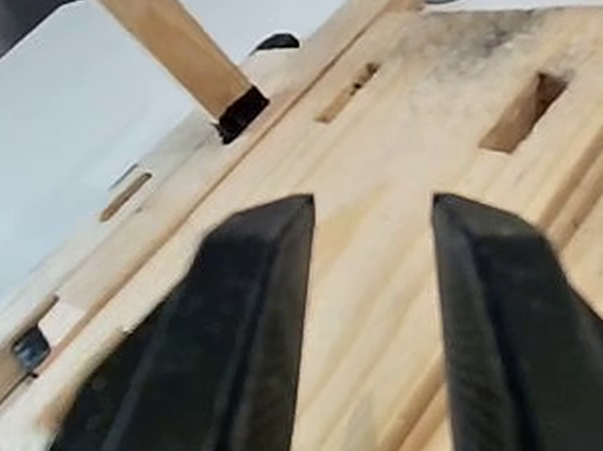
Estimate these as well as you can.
Input: depth check: point (534, 236) vs point (404, 406), which is farther
Options: point (534, 236) | point (404, 406)
Output: point (404, 406)
Input: From the camera, how far is point (136, 208)?
Options: 10.4 inches | 6.5 inches
Output: 10.4 inches
Input: What's the extra depth of point (138, 180) beyond point (518, 66)?
Options: 6.3 inches | 18.2 inches | 10.7 inches | 3.7 inches
Output: 3.7 inches
Input: what is distance between point (404, 406) and point (532, 322)
Options: 2.9 inches | 4.4 inches
Output: 2.9 inches
